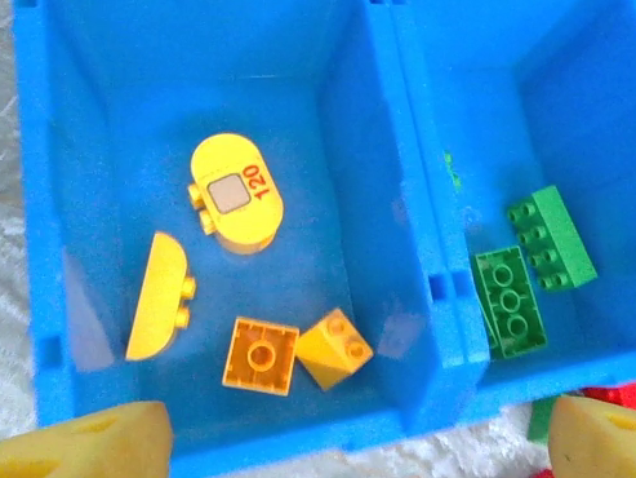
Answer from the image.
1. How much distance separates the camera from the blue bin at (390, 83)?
About 8.7 inches from the camera.
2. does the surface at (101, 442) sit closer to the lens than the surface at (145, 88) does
yes
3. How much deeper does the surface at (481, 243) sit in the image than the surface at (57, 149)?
5.1 inches farther.
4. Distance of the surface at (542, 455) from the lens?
Approximately 12.2 inches.
